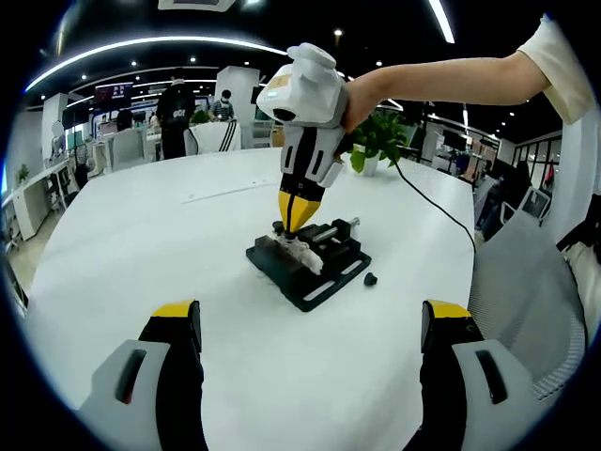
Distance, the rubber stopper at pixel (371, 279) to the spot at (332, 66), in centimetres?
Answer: about 25.4 cm
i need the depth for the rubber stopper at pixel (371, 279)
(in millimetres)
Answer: about 253 mm
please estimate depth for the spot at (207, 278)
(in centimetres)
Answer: about 23.2 cm
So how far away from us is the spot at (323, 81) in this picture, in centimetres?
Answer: about 14.3 cm
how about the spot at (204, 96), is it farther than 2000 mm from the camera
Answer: yes
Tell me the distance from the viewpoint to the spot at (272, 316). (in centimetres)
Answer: about 20.0 cm
